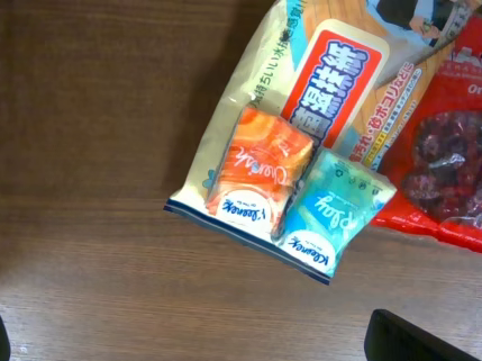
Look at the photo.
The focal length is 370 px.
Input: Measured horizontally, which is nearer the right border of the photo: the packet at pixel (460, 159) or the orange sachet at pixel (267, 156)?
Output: the packet
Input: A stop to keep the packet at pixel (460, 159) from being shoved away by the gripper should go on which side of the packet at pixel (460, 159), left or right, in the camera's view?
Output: right
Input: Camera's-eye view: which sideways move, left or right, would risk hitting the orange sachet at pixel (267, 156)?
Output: right
